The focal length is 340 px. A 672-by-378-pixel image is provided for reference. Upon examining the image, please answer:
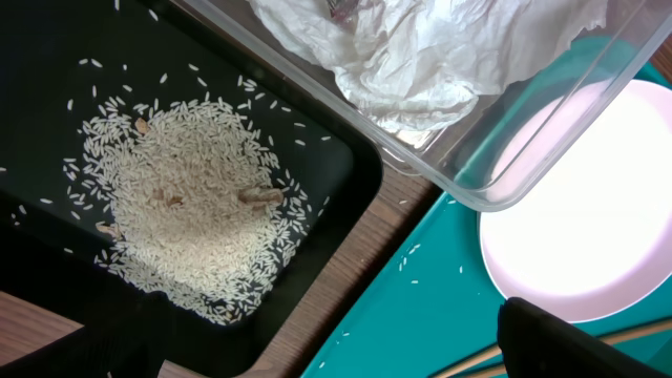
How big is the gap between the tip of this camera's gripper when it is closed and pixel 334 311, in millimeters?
189

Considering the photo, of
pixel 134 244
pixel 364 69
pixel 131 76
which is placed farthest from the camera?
pixel 134 244

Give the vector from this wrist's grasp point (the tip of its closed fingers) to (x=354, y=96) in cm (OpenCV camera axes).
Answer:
(1.0, -8.6, 9.3)

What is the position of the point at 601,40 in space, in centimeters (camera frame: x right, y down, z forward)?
(12.5, -7.1, 15.9)

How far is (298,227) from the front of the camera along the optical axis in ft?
0.809

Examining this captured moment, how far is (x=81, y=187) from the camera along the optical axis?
220 mm

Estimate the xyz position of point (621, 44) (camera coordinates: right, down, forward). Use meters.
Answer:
(0.121, -0.062, 0.144)

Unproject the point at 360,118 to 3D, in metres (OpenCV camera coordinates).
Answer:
(0.014, -0.042, 0.200)

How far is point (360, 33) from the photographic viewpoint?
0.583 feet

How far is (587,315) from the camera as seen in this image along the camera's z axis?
28.6 cm

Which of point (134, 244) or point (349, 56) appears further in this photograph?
point (134, 244)

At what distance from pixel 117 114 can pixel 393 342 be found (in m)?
0.264

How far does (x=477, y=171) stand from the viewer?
0.771 ft

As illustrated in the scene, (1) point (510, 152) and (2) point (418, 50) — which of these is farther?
(1) point (510, 152)

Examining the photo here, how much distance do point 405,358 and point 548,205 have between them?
0.172 meters

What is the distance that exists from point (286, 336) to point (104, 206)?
0.163 m

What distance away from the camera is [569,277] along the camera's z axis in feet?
0.939

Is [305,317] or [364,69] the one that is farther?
[305,317]

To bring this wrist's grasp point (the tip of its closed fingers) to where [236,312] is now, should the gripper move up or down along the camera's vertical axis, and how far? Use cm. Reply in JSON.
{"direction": "down", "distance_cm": 5.9}

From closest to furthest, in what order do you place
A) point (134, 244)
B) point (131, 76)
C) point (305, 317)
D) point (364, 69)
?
point (364, 69)
point (131, 76)
point (134, 244)
point (305, 317)

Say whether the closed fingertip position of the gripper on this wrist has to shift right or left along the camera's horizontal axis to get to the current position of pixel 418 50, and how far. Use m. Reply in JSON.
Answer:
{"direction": "right", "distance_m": 0.046}

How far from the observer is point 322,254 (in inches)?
9.18

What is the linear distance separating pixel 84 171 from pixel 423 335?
0.279 metres

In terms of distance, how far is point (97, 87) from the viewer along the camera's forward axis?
20.6cm

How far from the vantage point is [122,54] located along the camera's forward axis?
20.4 centimetres

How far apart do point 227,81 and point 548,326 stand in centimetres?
20.7

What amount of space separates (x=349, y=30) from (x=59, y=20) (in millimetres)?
168
